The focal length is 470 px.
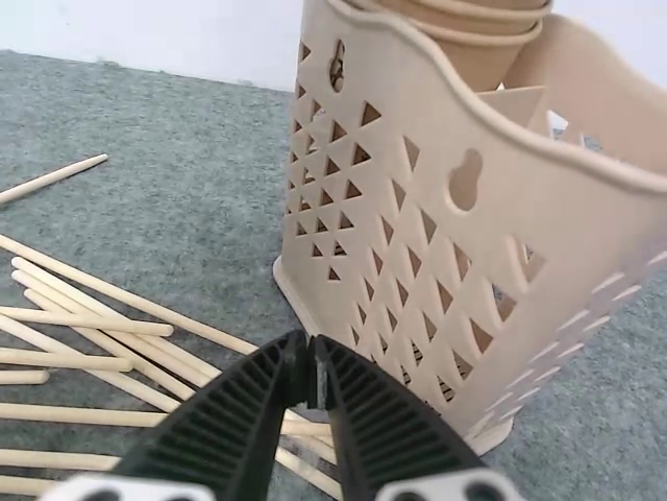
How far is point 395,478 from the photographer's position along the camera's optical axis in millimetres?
80

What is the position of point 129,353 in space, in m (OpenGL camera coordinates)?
(-0.095, -0.045, -0.209)

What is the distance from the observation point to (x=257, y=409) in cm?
9.8

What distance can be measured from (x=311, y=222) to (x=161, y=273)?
0.095 metres

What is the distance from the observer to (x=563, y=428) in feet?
0.742

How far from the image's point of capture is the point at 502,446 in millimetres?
215

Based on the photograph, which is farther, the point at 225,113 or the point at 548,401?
the point at 225,113

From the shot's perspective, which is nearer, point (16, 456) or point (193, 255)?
point (16, 456)

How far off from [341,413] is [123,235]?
211mm

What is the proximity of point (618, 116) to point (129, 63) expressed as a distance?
0.387 m

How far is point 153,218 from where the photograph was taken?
10.94 inches

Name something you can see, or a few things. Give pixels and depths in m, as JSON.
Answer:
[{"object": "basket", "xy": [375, 198], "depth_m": 0.161}]

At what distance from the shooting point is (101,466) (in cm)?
17.7

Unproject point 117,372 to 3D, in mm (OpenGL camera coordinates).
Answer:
(-97, -52, -203)

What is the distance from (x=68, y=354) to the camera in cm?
20.0

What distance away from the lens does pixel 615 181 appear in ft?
0.300

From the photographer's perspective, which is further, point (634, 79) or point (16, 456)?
point (16, 456)

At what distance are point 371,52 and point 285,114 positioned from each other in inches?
10.35
